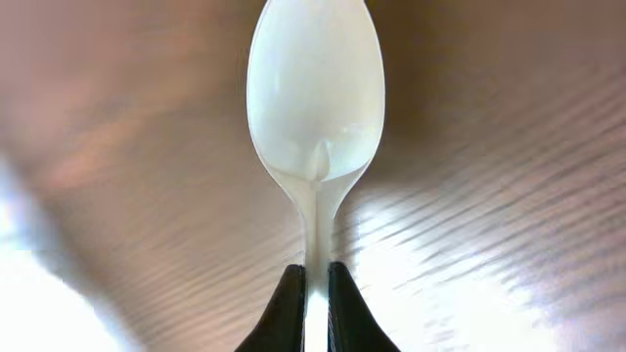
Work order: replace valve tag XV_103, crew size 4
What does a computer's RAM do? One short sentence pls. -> It temporarily holds the data and programs the computer is using.
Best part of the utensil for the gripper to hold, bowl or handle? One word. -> Handle
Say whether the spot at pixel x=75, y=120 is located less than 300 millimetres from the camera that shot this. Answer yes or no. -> yes
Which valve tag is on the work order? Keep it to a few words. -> XV_103
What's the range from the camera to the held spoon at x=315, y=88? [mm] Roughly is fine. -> 103 millimetres
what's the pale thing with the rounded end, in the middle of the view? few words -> a white spoon
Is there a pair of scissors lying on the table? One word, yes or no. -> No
